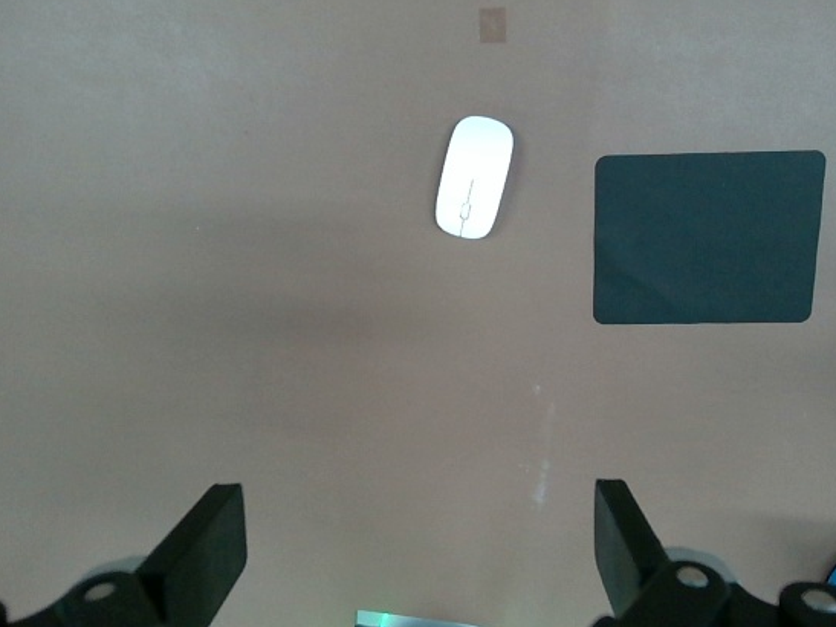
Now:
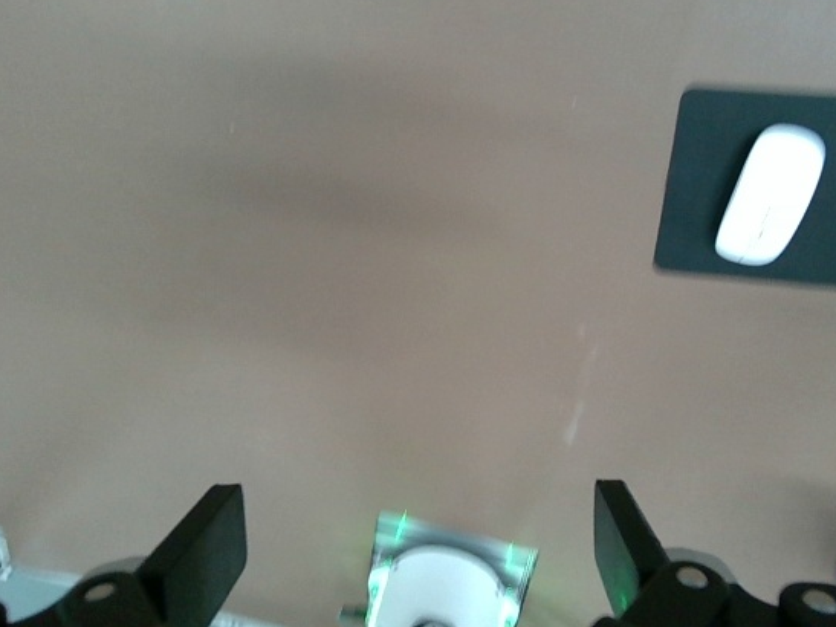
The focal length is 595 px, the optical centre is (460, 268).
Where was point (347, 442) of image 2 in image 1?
[320, 533]
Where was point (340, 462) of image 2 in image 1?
[314, 557]
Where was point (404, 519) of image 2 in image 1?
[384, 612]
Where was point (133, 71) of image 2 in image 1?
[102, 185]
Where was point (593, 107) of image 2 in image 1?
[521, 181]
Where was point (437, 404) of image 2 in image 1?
[408, 480]
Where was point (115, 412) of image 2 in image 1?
[75, 531]
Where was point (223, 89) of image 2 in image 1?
[187, 194]
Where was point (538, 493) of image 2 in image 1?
[517, 564]
